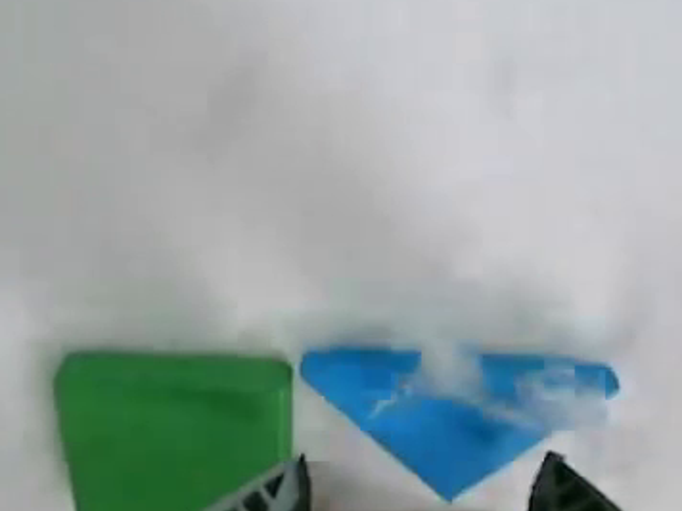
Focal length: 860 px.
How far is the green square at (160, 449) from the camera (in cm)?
12.9
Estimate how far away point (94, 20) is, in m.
0.103
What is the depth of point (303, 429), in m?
0.140
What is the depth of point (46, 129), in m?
0.111
